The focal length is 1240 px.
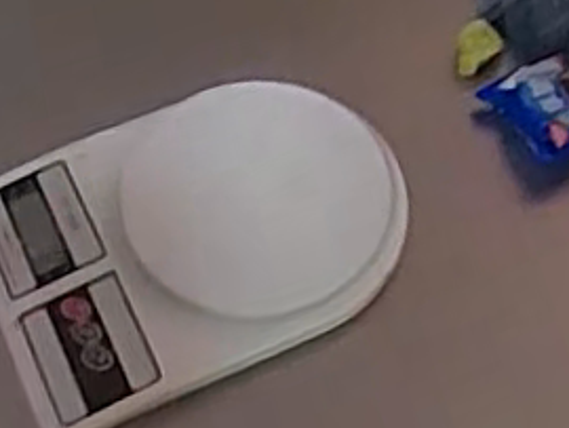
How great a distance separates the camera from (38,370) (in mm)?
635

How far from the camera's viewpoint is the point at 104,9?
860 mm

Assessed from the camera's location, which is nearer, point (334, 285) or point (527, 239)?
point (334, 285)

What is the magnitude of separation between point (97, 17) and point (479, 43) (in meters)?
0.28

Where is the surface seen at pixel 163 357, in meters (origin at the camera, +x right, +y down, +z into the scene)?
(-0.060, 0.071, 0.625)

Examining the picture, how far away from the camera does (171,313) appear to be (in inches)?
25.06

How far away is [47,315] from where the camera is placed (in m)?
0.65

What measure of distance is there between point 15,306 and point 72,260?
0.04m

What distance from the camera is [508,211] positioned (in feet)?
2.37

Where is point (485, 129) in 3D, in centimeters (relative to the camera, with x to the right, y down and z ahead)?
(11.8, -5.0, 73.0)

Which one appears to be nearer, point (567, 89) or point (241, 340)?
point (241, 340)

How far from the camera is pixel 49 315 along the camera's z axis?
64.6cm

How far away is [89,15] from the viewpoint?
0.86m

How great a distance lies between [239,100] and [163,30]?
19.8 centimetres

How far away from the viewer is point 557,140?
0.68m

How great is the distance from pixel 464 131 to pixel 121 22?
26.6 centimetres

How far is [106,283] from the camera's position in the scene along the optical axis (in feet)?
2.13

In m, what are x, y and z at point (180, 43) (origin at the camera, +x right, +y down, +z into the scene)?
(-0.073, -0.119, 0.864)

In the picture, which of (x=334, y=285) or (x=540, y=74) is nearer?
(x=334, y=285)

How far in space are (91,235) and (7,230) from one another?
0.169 feet

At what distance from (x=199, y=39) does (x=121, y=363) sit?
0.31 m
